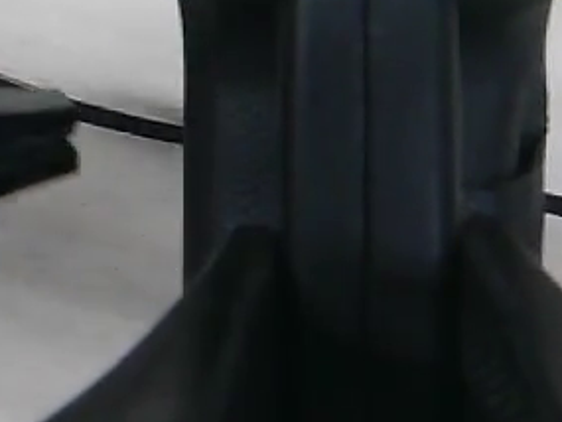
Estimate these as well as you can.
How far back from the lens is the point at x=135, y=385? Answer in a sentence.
Measured from the camera, the point at x=135, y=385 is 3.3 inches away.
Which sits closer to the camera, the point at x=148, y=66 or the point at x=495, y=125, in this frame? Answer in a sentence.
Comparing the point at x=148, y=66 with the point at x=495, y=125, the nearer to the camera is the point at x=495, y=125.
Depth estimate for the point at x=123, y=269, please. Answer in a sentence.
Looking through the camera, the point at x=123, y=269 is about 13.7 inches away.
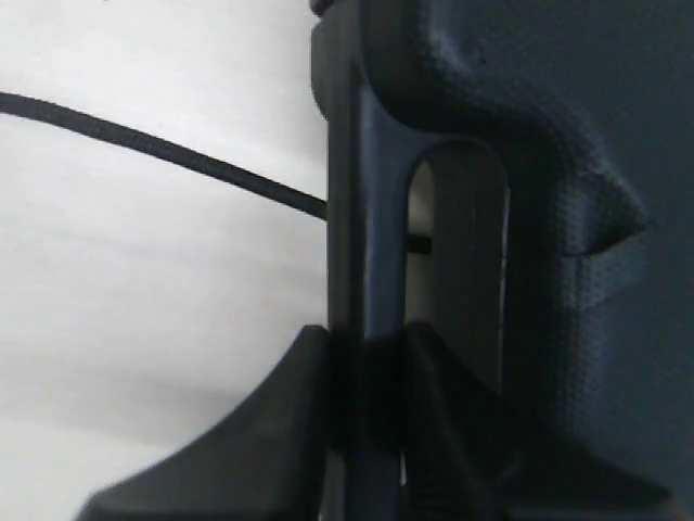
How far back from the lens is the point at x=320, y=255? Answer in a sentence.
Measured from the camera, the point at x=320, y=255 is 8.4 inches away.
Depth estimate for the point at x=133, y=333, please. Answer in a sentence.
Looking through the camera, the point at x=133, y=333 is about 8.1 inches away.
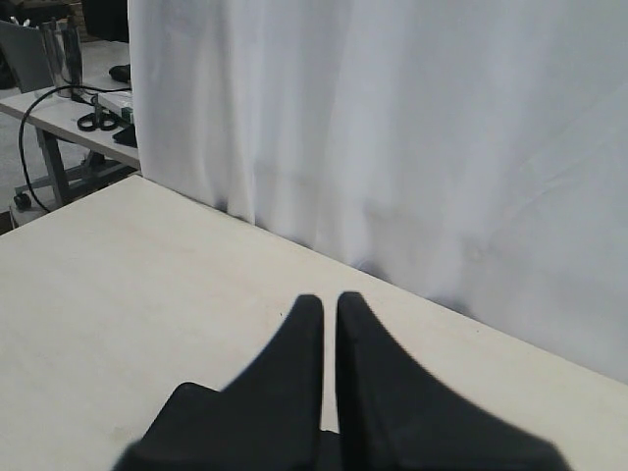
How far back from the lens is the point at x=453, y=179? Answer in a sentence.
Measured from the camera, the point at x=453, y=179 is 24.7 inches away.
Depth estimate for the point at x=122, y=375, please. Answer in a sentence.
Looking through the camera, the point at x=122, y=375 is about 22.4 inches away.
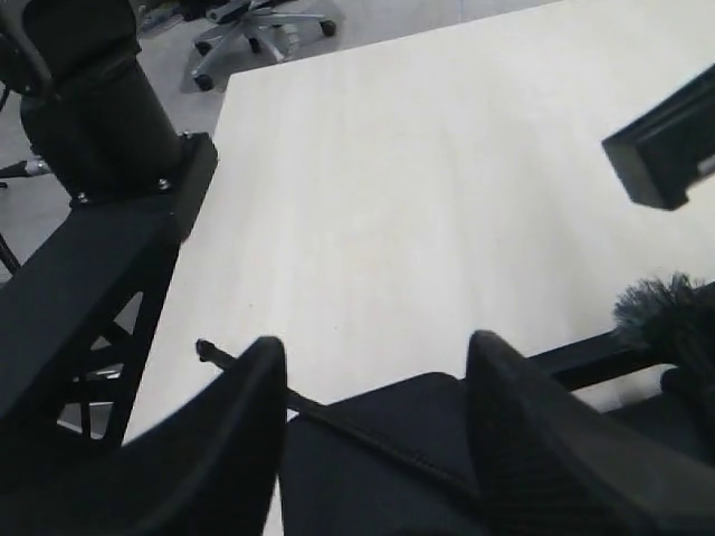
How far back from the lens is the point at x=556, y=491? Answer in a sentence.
Measured from the camera, the point at x=556, y=491 is 2.7 inches away.
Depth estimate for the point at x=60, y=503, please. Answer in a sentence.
Looking through the camera, the point at x=60, y=503 is about 2.3 inches away.
